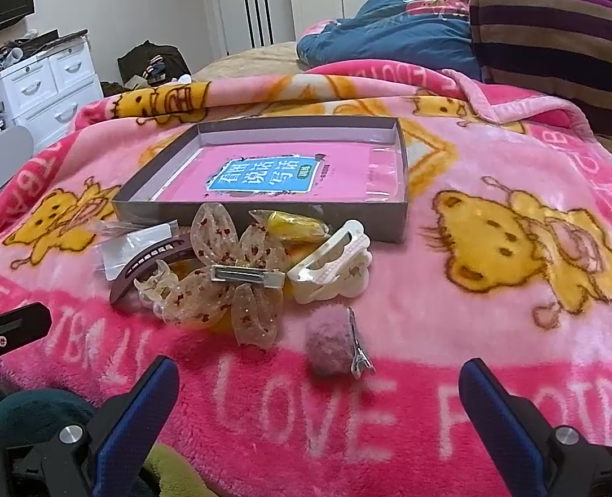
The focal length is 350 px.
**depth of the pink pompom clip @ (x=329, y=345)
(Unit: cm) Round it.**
Maybe 19 cm.

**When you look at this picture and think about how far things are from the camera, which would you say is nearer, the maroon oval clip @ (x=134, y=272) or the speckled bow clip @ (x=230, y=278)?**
Should be the speckled bow clip.

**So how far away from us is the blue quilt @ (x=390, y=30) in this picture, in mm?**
That's 640 mm.

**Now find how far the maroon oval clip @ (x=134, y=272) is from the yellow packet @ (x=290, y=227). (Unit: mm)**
It's about 137 mm.

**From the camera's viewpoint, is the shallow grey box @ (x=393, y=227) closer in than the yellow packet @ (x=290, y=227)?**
no

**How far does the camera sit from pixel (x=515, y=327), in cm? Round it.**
About 21 cm from the camera.

